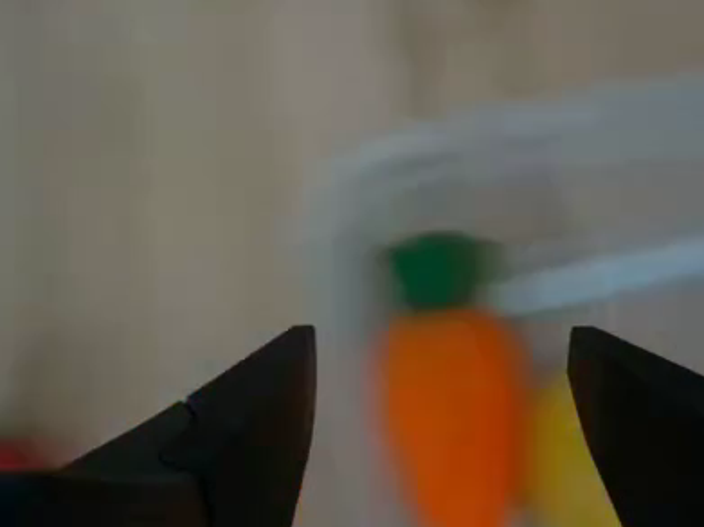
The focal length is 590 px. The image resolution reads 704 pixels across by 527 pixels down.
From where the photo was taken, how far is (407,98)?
0.22 metres

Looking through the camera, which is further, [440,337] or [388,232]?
[388,232]

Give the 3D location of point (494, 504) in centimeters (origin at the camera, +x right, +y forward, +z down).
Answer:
(3.7, 14.9, 6.3)

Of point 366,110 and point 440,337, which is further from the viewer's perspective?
point 366,110

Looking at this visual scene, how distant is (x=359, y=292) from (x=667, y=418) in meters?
0.14

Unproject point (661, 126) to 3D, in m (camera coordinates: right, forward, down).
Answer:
(0.117, 0.211, -0.052)

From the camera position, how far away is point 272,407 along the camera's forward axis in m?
0.08

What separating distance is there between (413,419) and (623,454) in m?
0.07

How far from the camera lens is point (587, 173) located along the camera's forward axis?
208 millimetres

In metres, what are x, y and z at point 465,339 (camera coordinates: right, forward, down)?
(0.030, 0.151, 0.020)

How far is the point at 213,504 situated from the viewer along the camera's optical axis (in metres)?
0.06

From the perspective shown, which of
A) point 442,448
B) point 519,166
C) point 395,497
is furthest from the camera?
point 519,166

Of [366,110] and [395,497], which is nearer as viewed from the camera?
[395,497]

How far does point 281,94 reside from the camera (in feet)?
0.72

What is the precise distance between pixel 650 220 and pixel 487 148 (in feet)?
0.21

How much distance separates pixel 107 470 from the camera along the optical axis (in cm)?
5.9

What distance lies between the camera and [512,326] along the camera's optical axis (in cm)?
19.7

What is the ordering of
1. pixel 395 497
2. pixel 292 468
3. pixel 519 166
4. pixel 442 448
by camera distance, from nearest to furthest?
pixel 292 468
pixel 442 448
pixel 395 497
pixel 519 166

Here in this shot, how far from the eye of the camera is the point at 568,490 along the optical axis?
158 mm

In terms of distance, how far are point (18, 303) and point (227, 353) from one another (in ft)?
0.24

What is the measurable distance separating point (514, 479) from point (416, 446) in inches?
1.15

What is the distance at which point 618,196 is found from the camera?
0.674 feet

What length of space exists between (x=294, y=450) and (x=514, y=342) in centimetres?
8.5
